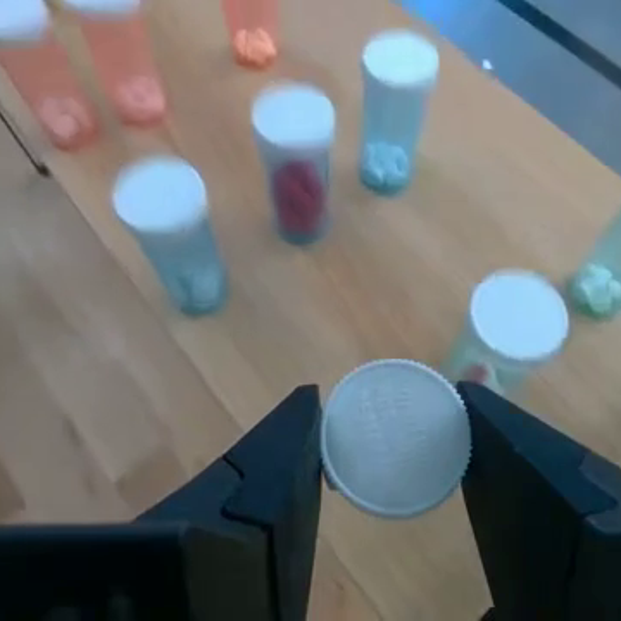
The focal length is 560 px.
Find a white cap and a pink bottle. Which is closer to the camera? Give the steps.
White cap: at (395, 430), depth: about 9.3 cm
Pink bottle: at (59, 104), depth: about 22.8 cm
Depths: 9.3 < 22.8
Answer: white cap
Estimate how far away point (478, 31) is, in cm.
175.6
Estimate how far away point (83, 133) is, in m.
0.244
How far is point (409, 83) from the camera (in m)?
0.187
